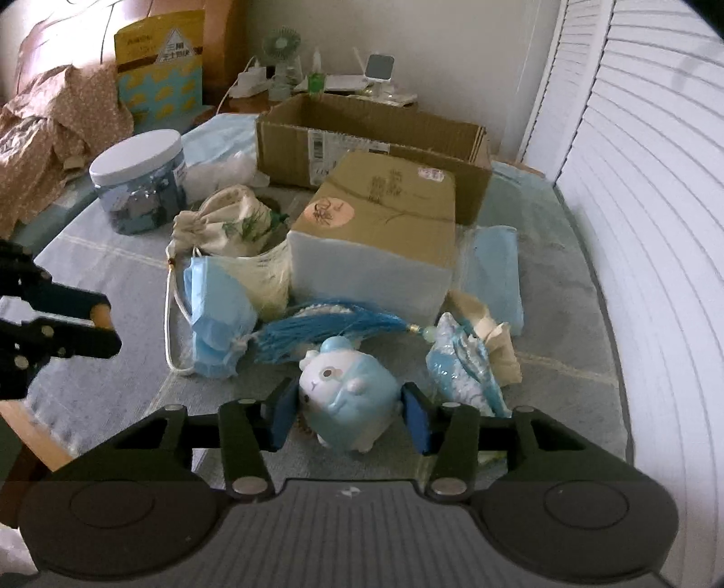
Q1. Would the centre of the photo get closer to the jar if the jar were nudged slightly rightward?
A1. yes

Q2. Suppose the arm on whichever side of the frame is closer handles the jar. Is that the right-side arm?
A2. no

